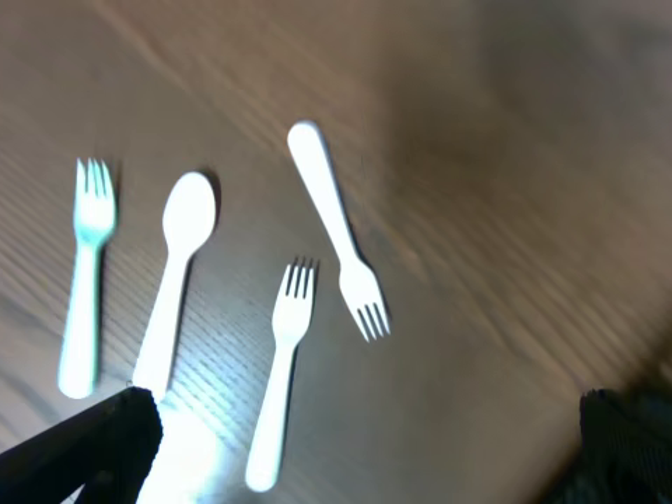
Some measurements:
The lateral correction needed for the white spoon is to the left.
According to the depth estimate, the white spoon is 32 centimetres from the camera.
